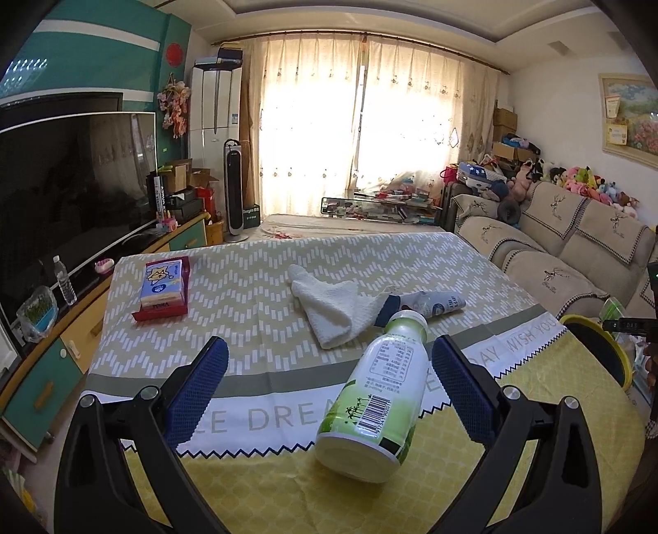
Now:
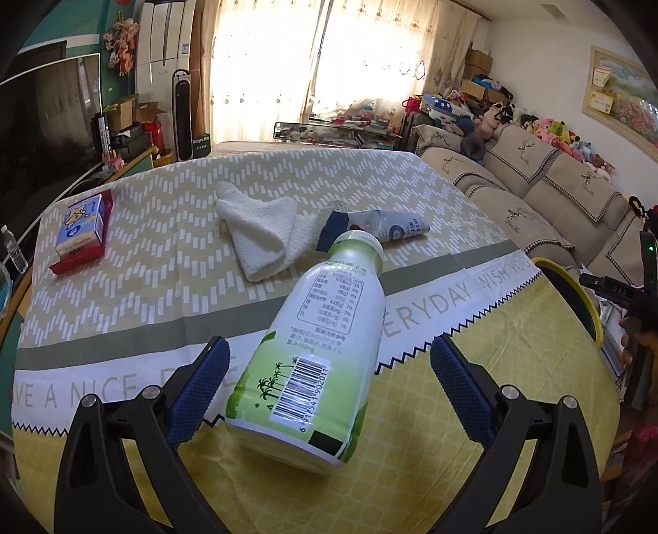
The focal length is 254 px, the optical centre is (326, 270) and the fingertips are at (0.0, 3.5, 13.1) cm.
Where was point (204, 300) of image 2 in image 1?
[285, 361]
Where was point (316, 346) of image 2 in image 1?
[383, 388]
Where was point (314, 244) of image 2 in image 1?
[373, 321]
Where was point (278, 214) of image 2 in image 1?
[344, 296]
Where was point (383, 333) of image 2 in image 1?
[426, 387]
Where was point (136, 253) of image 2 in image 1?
[219, 317]
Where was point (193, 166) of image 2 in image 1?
[264, 247]
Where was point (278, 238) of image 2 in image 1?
[346, 316]
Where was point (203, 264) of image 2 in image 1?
[283, 333]
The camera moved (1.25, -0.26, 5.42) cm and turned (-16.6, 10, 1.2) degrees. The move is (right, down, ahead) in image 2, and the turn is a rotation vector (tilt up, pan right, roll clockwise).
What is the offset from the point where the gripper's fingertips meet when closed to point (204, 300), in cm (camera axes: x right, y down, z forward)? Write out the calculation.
In image 1: (285, 361)
Lens distortion: too large to triangulate
Depth ≈ 16.0 cm
Right of the camera ≈ -8.5 cm
Down from the camera ≈ 2.1 cm
Offset = (right, down, depth) − fingertips = (-8.5, 2.1, 16.0) − (0.0, 3.5, 13.1) = (-8.5, -1.4, 2.9) cm
Would closing now pinch that exact spot? no
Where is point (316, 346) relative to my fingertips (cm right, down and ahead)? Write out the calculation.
In image 1: (383, 388)
Lens distortion: too large to triangulate
Depth ≈ 9.1 cm
Right of the camera = (x − centre x) × depth / focal length = (316 − 326) × 9.1 / 254 = -0.4 cm
Down from the camera = (y − centre y) × depth / focal length = (346 − 270) × 9.1 / 254 = 2.7 cm
Offset = (right, down, depth) − fingertips = (-0.4, 2.7, 9.1) − (0.0, 3.5, 13.1) = (-0.4, -0.8, -4.0) cm
Would closing now pinch that exact spot? maybe
